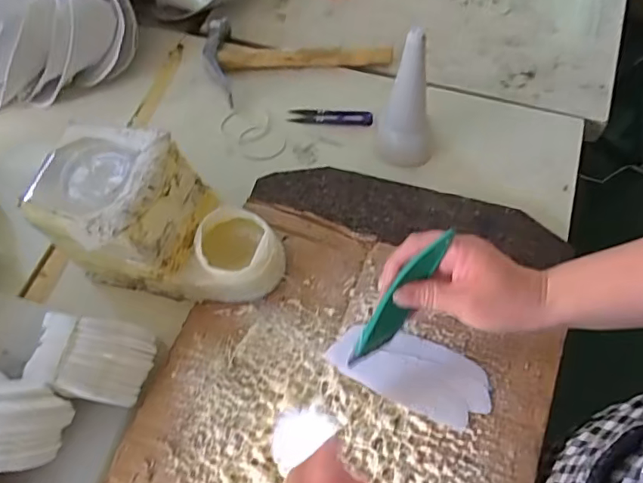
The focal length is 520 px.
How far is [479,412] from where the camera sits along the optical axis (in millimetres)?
442

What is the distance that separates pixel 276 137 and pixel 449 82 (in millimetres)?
231

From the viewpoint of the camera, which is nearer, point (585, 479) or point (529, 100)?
point (585, 479)

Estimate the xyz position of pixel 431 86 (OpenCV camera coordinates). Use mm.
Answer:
(141, -193, 677)

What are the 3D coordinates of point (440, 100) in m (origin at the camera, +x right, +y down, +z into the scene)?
(0.146, -0.169, 0.653)

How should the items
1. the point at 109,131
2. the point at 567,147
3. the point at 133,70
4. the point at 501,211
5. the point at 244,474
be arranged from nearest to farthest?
the point at 244,474
the point at 109,131
the point at 501,211
the point at 567,147
the point at 133,70

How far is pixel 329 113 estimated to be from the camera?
0.65 metres

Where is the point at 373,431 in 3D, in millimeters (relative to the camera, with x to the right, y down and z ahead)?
(45, 164, 434)

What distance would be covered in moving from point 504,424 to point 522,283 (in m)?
0.14

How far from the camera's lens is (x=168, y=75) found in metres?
0.70

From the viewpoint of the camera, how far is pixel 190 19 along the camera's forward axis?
30.64 inches

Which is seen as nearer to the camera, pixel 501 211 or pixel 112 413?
pixel 112 413

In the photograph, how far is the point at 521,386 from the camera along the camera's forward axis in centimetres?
45.2

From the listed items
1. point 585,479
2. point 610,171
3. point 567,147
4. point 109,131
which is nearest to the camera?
point 585,479

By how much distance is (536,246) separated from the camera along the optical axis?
20.97 inches

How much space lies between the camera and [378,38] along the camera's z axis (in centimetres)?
74.6

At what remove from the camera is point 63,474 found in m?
0.43

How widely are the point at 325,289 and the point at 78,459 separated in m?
0.26

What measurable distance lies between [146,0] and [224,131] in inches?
10.84

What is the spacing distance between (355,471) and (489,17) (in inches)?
24.43

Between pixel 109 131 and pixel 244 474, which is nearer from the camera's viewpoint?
pixel 244 474

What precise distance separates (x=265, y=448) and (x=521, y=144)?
44.8 centimetres

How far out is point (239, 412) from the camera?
452mm
